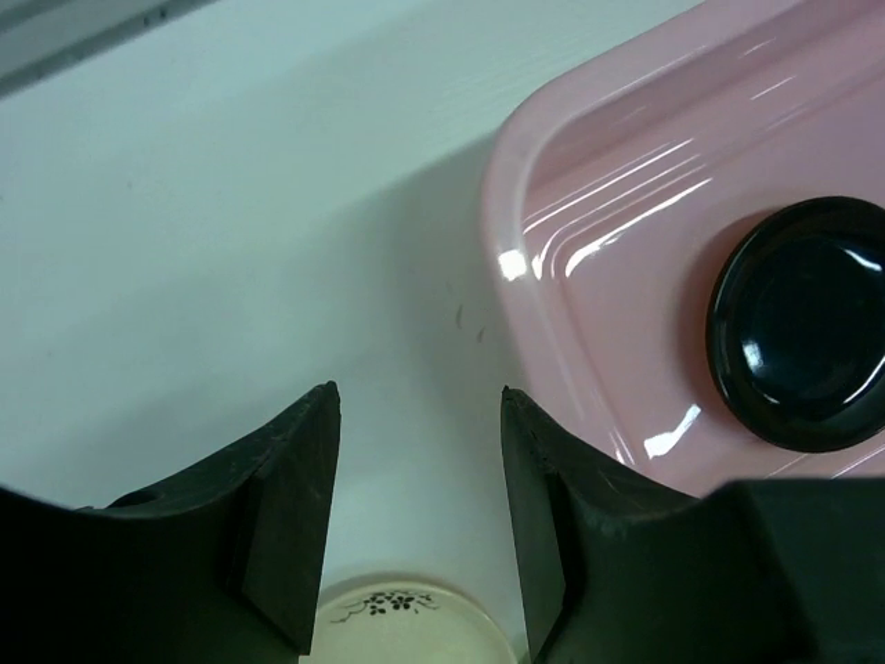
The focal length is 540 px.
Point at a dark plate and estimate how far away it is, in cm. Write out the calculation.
Location: (797, 305)
Edge pixels: (795, 205), (795, 450)
Size in the image = 450 − 205 = 245 px
Actual size ≈ 14.3 cm
Depth = focal length × actual size / size in the image = 540 × 14.3 / 245 = 31.5 cm
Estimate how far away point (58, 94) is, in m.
0.287
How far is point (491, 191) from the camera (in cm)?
17.0
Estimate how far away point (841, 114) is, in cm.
32.8
